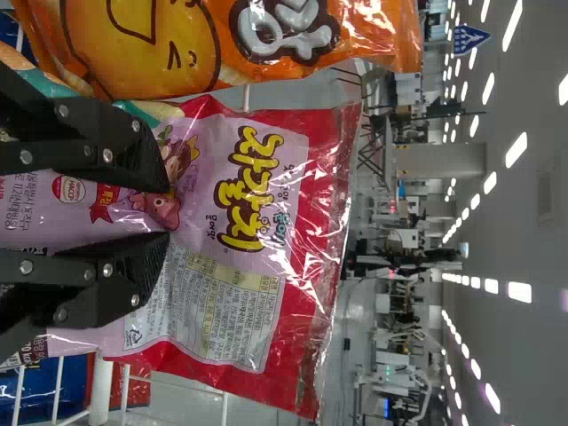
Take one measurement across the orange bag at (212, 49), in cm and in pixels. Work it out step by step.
Physical span ≈ 22.1 cm
Edges: (34, 49), (421, 49)
Apparent span = 421 - 34 = 387 px
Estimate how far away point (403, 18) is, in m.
0.193
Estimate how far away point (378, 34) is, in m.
0.189
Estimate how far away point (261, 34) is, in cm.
17.9
